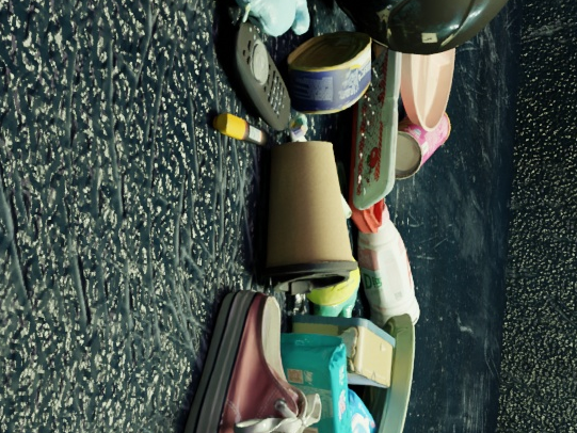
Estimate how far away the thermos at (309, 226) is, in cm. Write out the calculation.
Opposite edges: (304, 141), (304, 293)
Actual size across the line of sight ~ 14.7 cm
Apparent size = 293 - 141 = 152 px
Focal length ~ 980 px
Depth = focal length * actual size / apparent size = 980 * 14.7 / 152 = 94.8 cm
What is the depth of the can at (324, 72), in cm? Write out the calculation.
Opposite edges: (287, 72), (371, 72)
Actual size across the line of sight ~ 8.8 cm
Apparent size = 371 - 287 = 84 px
Depth = focal length * actual size / apparent size = 980 * 8.8 / 84 = 102.7 cm
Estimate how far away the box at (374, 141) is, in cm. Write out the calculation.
Opposite edges: (379, 47), (372, 205)
Actual size across the line of sight ~ 19.3 cm
Apparent size = sqrt((379 - 372)**2 + (205 - 47)**2) = 158 px
Depth = focal length * actual size / apparent size = 980 * 19.3 / 158 = 119.7 cm
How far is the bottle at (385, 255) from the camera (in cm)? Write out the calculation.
Opposite edges: (384, 200), (411, 320)
Actual size across the line of sight ~ 16.4 cm
Apparent size = sqrt((411 - 384)**2 + (320 - 200)**2) = 123 px
Depth = focal length * actual size / apparent size = 980 * 16.4 / 123 = 130.7 cm
